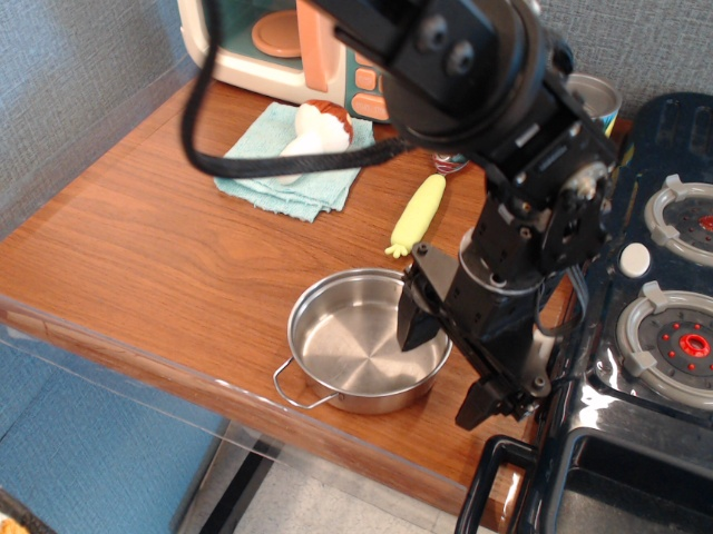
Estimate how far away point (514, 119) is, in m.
0.181
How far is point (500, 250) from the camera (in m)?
0.285
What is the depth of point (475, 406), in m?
0.343
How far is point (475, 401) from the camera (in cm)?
34.1
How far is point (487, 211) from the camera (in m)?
0.285
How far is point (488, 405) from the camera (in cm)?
33.2
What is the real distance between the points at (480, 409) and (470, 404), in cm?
0.8
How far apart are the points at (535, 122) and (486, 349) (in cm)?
14.1
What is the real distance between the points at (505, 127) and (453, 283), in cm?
15.0
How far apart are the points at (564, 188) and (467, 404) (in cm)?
14.9
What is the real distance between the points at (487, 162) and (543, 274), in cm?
8.3
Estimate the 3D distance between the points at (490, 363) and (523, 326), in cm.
2.5
